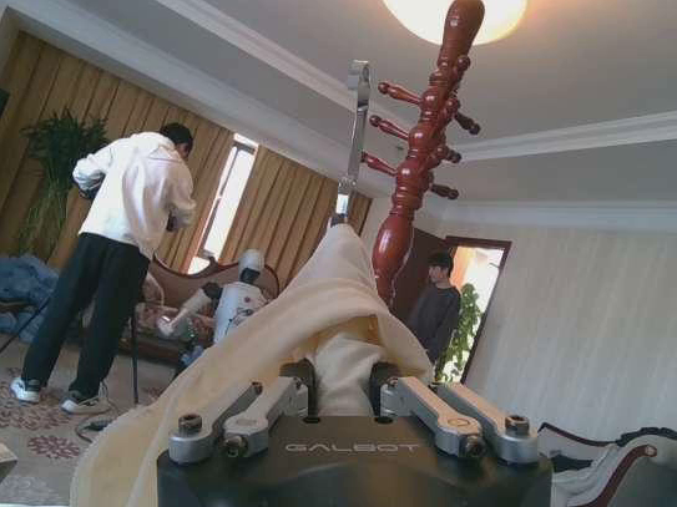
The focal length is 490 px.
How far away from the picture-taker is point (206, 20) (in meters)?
3.37

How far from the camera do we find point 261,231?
5.49 m

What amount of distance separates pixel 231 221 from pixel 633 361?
3888 mm

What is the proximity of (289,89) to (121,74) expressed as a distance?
163.8 cm

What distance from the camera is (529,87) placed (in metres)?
3.07

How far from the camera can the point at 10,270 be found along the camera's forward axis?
11.193 feet

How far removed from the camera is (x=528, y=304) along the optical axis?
177.18 inches

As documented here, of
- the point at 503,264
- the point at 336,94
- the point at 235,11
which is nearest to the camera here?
the point at 235,11

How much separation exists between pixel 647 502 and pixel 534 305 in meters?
1.89

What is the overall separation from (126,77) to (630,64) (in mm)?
3995

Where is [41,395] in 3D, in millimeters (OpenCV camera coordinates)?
(-1542, 740, 2427)

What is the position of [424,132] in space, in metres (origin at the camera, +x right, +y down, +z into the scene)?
(0.194, -0.275, 1.124)

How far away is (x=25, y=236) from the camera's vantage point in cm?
410.3

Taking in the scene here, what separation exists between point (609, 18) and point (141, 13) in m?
3.03

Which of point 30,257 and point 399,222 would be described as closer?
point 399,222

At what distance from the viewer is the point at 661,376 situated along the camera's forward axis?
339.8 centimetres

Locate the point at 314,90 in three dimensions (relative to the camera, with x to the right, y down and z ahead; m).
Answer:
(-0.189, -1.286, 3.851)

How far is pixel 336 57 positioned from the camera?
3.48 meters

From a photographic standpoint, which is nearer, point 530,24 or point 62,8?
point 530,24

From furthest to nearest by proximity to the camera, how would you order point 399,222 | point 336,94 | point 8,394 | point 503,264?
point 503,264 → point 336,94 → point 8,394 → point 399,222

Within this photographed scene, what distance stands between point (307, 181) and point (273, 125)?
1070 millimetres

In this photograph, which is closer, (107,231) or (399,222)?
(399,222)

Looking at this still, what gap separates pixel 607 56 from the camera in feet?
8.34
